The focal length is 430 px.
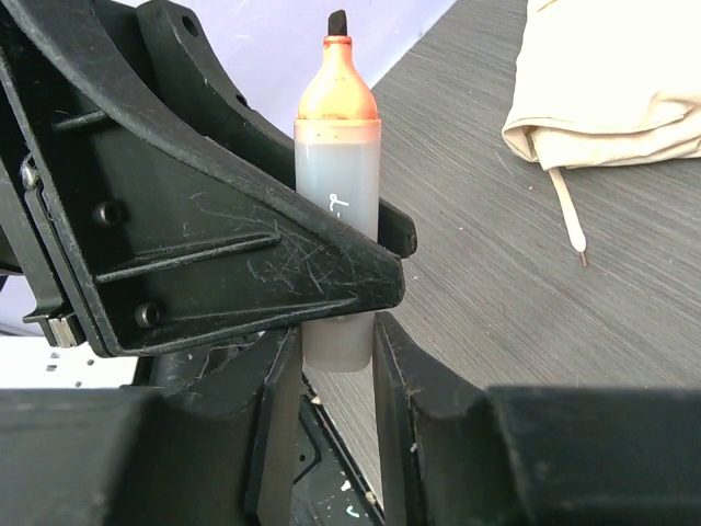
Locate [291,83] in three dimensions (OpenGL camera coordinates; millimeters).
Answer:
(-74, 258, -602)

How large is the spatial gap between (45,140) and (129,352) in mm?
57

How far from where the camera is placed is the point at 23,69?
9.8cm

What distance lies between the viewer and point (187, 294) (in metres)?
0.122

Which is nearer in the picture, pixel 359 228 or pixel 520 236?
pixel 359 228

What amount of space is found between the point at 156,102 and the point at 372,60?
0.608 m

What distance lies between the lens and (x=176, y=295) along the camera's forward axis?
0.123 meters

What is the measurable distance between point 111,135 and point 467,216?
1.191 ft

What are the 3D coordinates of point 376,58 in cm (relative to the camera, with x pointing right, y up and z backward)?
(4.7, 31.4, -64.3)

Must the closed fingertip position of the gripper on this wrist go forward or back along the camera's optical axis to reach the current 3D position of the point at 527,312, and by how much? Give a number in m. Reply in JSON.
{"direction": "forward", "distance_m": 0.204}

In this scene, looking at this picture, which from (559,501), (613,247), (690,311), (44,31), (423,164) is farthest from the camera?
(423,164)

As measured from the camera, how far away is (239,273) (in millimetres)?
118

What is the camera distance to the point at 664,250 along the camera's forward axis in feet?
1.047

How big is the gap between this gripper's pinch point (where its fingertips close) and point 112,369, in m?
0.276

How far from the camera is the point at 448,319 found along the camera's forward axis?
0.388m

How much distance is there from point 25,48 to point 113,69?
0.063 feet

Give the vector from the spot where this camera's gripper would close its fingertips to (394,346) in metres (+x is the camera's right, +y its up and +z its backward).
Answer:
(0.014, -0.001, 0.044)

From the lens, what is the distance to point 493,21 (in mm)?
522

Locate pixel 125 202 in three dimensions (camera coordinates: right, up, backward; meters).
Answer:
(-0.059, 0.018, -0.115)

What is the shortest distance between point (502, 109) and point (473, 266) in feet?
0.609

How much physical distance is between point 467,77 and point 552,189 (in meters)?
0.198

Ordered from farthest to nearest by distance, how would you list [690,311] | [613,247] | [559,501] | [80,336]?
[613,247], [690,311], [80,336], [559,501]

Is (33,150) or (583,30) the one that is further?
(583,30)

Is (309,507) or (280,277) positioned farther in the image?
(309,507)

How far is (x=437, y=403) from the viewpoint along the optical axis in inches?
2.77

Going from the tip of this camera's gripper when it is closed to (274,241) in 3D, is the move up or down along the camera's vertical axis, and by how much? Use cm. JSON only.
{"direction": "up", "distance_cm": 2.5}

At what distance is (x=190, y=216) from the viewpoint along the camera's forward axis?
11.4cm
